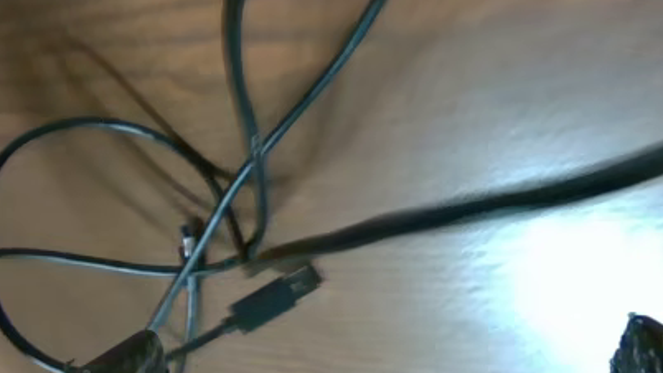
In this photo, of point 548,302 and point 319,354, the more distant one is point 319,354.
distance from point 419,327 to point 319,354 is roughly 62 millimetres
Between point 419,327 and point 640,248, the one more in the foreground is point 640,248.
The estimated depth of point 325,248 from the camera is 240 millimetres.
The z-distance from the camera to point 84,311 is 363 millimetres.
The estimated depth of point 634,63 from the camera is 152 millimetres.
